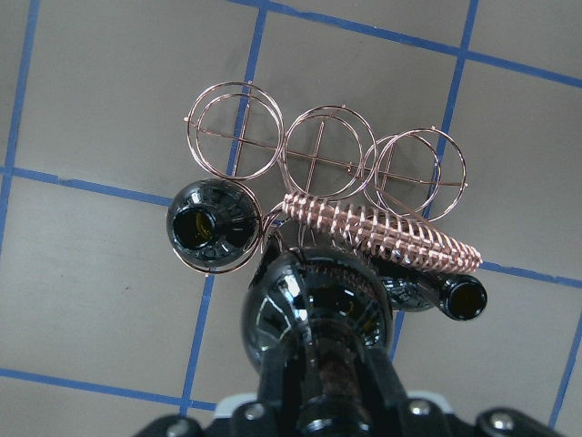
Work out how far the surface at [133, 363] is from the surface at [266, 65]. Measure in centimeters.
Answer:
38.7 cm
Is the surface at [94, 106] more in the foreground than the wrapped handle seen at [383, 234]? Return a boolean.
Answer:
false
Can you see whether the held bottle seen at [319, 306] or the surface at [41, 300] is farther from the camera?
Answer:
the surface at [41, 300]
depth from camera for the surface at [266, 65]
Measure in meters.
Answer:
0.476 m
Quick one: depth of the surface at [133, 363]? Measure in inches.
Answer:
19.9 in
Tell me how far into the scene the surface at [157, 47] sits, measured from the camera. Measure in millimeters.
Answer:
466 mm
